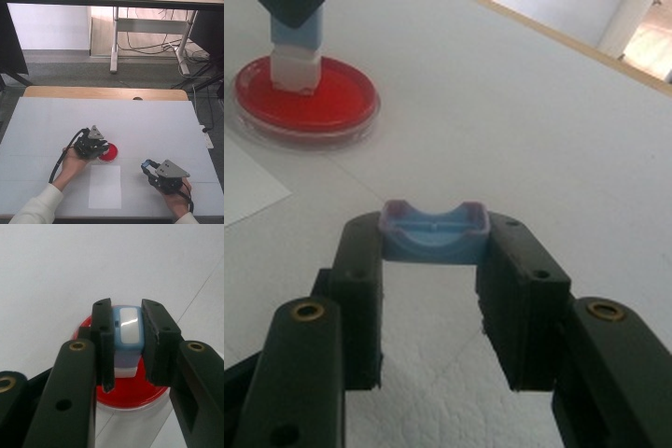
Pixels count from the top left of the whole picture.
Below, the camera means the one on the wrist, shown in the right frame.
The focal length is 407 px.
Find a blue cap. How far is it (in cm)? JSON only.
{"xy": [436, 232], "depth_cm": 8.4}
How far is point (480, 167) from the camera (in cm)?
22.4
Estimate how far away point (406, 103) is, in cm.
25.6
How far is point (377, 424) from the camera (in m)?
0.123
